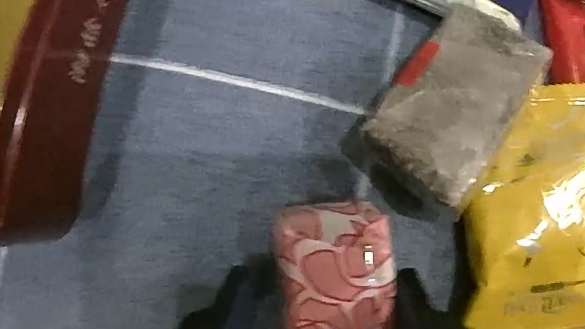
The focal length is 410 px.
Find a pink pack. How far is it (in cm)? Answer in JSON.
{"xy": [334, 250], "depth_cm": 10.8}
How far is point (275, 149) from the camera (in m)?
0.132
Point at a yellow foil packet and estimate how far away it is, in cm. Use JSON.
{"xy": [548, 247], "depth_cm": 11.6}
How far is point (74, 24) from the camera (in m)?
0.098
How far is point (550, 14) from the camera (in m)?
0.142
